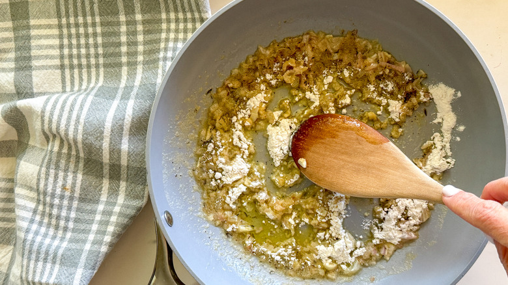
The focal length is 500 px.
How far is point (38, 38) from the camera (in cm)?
38.7
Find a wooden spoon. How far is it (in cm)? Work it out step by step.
Pixel: (357, 161)
Edge pixels: (294, 135), (441, 194)
Span in pixels = √((441 − 294)² + (194 − 135)²) = 158 px
Real span ≈ 11.4 cm
Distance from the camera = focal length × real span / span in pixels = 500 × 11.4 / 158 = 36.1 cm
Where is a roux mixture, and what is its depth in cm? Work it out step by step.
Pixel: (270, 170)
Edge pixels: (284, 271), (329, 35)
Span in pixels = √((329 − 284)² + (271 − 35)²) = 240 px
Real span ≈ 18.8 cm
Distance from the camera = focal length × real span / span in pixels = 500 × 18.8 / 240 = 39.2 cm
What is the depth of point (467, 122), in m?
0.376
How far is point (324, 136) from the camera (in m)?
0.369
